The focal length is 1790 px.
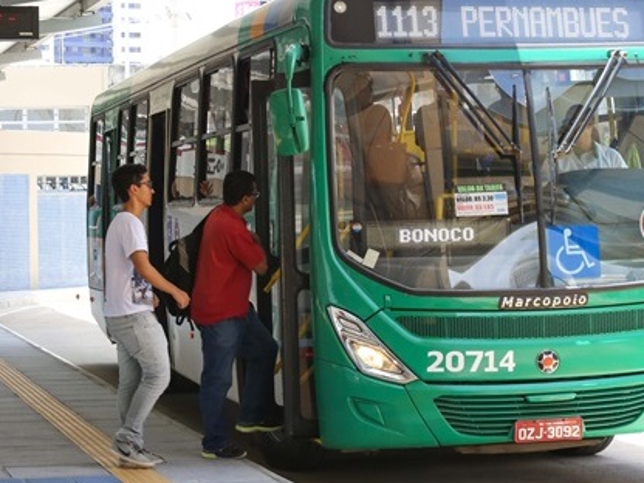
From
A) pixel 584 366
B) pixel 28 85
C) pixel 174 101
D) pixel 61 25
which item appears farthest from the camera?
pixel 28 85

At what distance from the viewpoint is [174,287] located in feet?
33.1

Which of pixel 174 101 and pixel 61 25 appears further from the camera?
pixel 61 25

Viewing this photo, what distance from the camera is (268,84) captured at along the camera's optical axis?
420 inches

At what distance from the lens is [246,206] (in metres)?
10.5

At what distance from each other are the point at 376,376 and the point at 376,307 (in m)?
0.38

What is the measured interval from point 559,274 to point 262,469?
6.65 feet

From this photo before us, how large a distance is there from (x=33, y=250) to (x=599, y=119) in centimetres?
2800

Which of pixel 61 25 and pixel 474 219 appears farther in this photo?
pixel 61 25

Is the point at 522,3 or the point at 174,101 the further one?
the point at 174,101

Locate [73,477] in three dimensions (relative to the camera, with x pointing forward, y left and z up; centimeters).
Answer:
(996, 138, -131)

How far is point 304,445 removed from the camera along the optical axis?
10.8m

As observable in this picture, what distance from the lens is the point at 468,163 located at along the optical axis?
979 centimetres

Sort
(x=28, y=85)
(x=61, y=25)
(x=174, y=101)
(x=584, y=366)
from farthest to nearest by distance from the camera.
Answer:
1. (x=28, y=85)
2. (x=61, y=25)
3. (x=174, y=101)
4. (x=584, y=366)

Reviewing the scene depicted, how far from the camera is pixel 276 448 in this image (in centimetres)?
1093

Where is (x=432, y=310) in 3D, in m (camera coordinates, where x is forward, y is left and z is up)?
(9.62, -0.59, -0.37)

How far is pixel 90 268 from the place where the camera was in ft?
62.4

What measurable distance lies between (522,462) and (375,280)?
2.53 m

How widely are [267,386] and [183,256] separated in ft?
3.03

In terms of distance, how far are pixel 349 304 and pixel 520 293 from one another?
36.6 inches

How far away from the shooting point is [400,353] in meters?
9.62

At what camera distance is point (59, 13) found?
27637 mm

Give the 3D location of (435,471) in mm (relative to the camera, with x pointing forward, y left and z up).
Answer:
(11325, -720, -1455)
